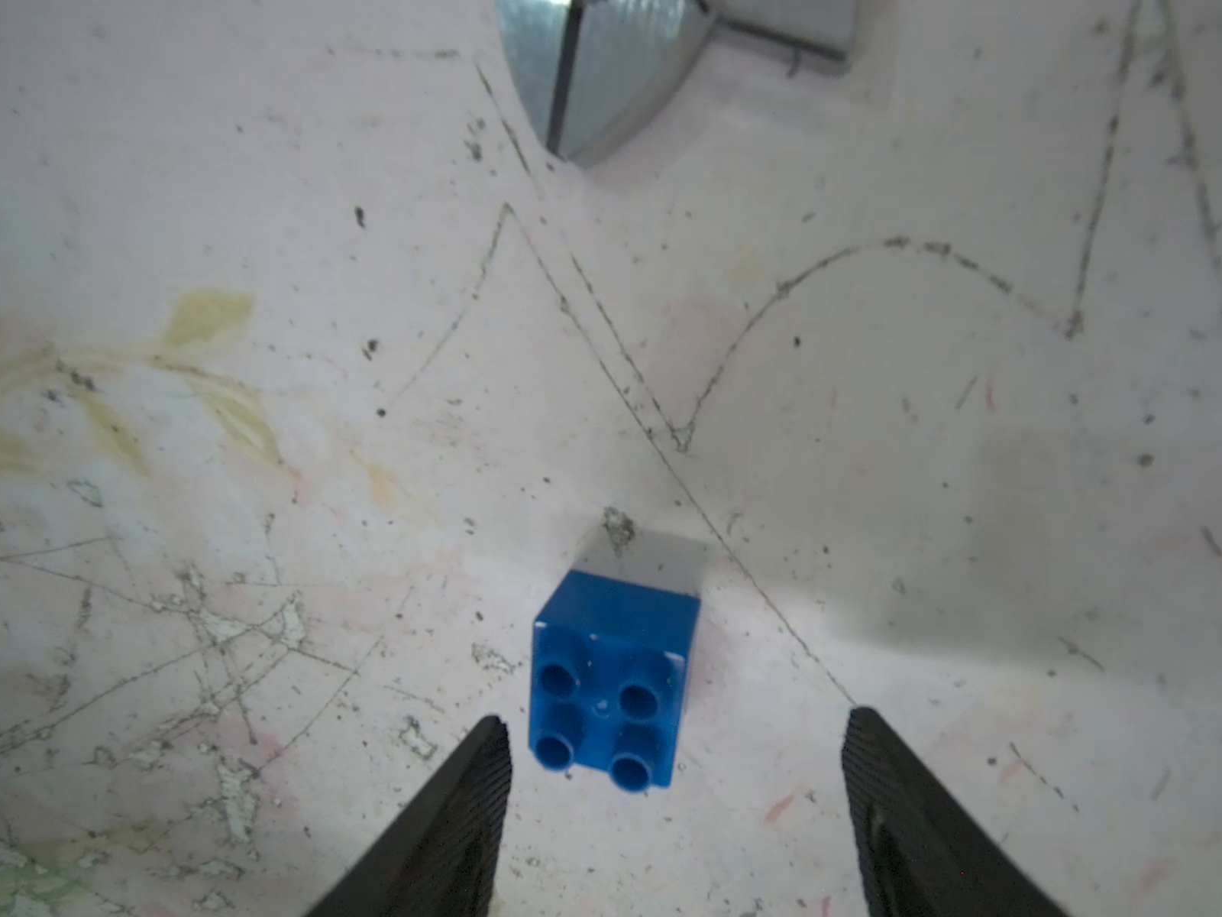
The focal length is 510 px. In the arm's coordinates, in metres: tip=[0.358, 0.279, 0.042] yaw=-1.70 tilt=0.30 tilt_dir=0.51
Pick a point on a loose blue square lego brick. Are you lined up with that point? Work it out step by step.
Loose blue square lego brick: pixel (612, 691)
Spot straight below the gripper: (680, 718)
Error right in the image ≈ -0.013 m
Error up in the image ≈ 0.005 m
Image right, in the arm's axes = (cos(yaw), sin(yaw)) = (cos(-1.70), sin(-1.70)) = (-0.129, -0.992)
Image up, in the arm's axes = (-sin(yaw), cos(yaw)) = (0.992, -0.129)
Move = error right × image right + error up × image up = -0.013 × (-0.129, -0.992) + 0.005 × (0.992, -0.129) = (0.007, 0.012) m
Target = tip + move = (0.358, 0.279) + (0.007, 0.012) = (0.365, 0.291) m
Length of the move = √(0.007² + 0.012²) = 0.014 m
Lined up (within 0.02 m)? 0.014 < 0.02, so yes
